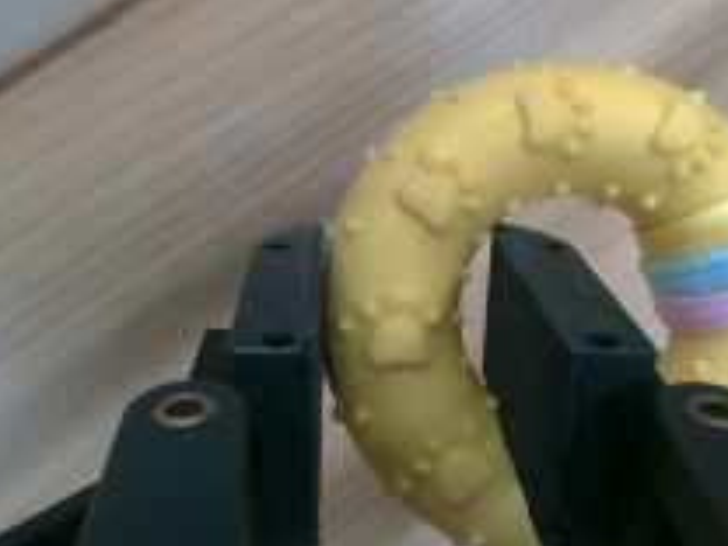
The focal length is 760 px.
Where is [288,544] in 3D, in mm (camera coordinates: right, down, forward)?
(-8, 29, 81)

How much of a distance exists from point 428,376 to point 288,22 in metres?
0.124

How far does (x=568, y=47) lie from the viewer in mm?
195

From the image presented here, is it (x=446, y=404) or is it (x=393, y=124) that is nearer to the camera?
(x=446, y=404)

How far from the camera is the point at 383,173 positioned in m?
0.095

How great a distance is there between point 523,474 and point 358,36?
13.0cm

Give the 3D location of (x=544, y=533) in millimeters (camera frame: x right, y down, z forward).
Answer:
(20, 28, 85)

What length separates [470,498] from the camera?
93 millimetres

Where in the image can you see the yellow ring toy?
[400, 330]

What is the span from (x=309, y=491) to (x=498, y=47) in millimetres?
144

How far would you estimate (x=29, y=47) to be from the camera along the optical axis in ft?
0.540

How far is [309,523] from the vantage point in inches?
3.18

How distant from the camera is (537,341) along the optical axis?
0.280ft

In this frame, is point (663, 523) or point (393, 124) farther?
point (393, 124)

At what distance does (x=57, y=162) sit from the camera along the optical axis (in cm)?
17.0

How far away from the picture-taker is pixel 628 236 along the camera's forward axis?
0.182 metres

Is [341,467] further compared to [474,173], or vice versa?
[341,467]

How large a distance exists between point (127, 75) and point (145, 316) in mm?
60
